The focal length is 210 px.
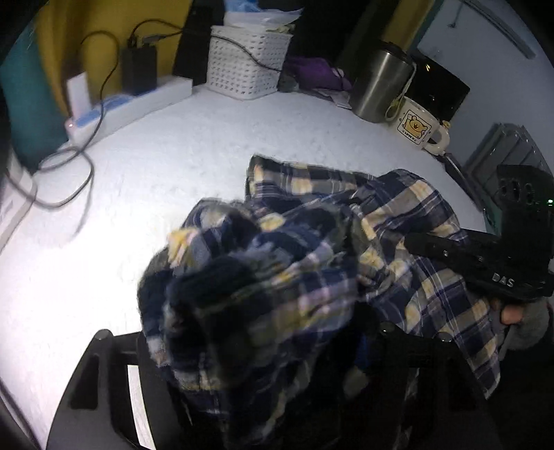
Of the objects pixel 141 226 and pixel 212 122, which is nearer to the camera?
pixel 141 226

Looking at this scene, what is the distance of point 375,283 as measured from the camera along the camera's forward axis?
12.3 cm

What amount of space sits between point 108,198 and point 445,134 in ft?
1.864

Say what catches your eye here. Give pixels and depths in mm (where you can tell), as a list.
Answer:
- dark rack (499, 152)
- steel tumbler (381, 87): 284 mm
- white textured table cover (194, 145): 192 mm
- plaid pants (398, 222): 147 mm
- white perforated basket (246, 66): 232 mm
- bear mug (419, 128): 311 mm

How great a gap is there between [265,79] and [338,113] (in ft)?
0.467

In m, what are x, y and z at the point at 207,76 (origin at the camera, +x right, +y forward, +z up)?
(-0.112, 0.268, 0.247)

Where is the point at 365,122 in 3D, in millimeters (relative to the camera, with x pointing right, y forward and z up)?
(169, 341, 200)

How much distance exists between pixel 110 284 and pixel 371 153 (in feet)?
1.087

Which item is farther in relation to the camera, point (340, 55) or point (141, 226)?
point (340, 55)

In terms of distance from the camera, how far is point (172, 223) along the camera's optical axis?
14.0cm

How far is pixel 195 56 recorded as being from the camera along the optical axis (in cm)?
23.3

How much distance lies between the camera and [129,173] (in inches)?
6.04

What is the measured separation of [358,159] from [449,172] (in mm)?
302

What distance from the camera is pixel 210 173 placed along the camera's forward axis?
6.91 inches

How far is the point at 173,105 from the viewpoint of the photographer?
0.766ft

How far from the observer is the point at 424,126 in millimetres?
303

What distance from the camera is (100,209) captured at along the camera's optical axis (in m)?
0.127

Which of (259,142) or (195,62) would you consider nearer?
(259,142)
